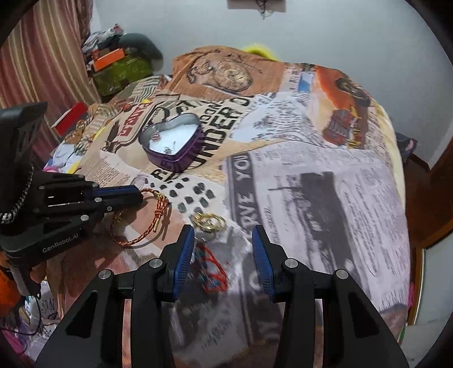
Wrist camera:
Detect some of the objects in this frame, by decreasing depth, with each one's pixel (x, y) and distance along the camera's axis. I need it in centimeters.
green box: [112, 79], 110.0 cm
orange box: [104, 61], 90.4 cm
purple heart-shaped tin: [178, 161], 23.2 cm
red string: [221, 276], 12.4 cm

